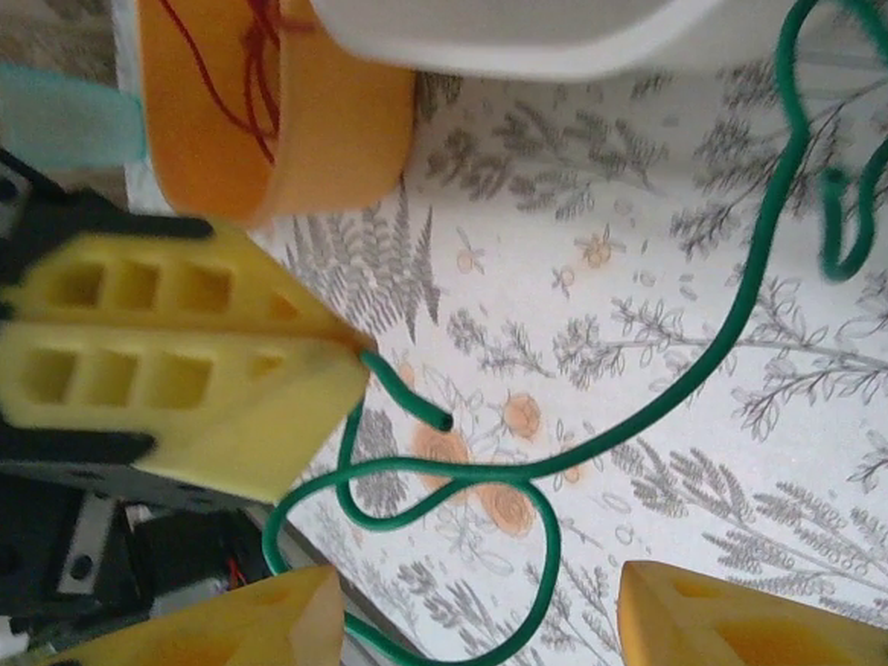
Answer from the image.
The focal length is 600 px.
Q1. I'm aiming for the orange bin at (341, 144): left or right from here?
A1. The side of the gripper that the orange bin is on is the left.

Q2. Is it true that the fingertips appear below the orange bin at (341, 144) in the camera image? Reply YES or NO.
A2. YES.

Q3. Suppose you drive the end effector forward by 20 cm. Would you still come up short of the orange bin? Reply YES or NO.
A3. NO.

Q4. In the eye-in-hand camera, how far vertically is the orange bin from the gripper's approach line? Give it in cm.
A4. For the arm to point straight at the orange bin, its up/down shift in the gripper's own frame is 5.3 cm up.

